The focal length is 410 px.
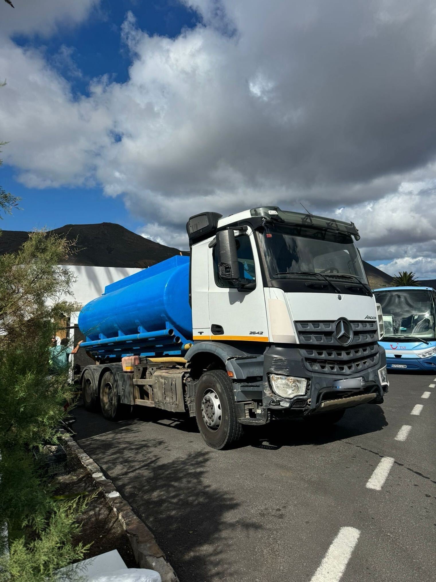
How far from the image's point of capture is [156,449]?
5.52m

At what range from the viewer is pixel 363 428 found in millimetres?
6062

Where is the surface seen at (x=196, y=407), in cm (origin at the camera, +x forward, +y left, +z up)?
(553, 30, -158)

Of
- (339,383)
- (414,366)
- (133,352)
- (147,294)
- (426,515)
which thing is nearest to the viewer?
(426,515)

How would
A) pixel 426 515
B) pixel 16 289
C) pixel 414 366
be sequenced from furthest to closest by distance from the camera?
pixel 414 366 → pixel 426 515 → pixel 16 289

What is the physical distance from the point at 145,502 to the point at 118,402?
13.4ft

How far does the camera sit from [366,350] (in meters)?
5.21

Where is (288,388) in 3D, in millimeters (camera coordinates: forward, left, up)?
(4406, -759, -1049)

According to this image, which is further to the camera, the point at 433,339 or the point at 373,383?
the point at 433,339

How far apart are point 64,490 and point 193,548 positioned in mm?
1651

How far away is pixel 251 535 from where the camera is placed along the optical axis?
10.1 ft

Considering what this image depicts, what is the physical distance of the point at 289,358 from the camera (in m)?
4.44

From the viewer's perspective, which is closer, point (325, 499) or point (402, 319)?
point (325, 499)

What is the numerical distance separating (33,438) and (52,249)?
1.48 m

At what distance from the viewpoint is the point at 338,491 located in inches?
150

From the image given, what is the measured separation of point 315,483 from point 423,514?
3.25 ft

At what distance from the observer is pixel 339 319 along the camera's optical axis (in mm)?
4871

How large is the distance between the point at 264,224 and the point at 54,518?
3838mm

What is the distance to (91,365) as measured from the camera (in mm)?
9195

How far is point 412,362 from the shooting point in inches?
468

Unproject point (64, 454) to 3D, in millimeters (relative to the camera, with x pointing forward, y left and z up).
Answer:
(4383, 1655, -1759)

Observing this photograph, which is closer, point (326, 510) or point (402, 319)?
point (326, 510)

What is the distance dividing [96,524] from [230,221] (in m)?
3.72
